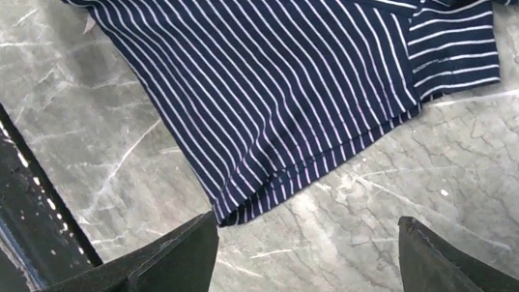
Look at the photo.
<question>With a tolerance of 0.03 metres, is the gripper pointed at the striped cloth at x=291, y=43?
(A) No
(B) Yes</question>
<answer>(B) Yes</answer>
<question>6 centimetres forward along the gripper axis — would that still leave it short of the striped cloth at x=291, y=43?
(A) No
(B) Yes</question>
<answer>(B) Yes</answer>
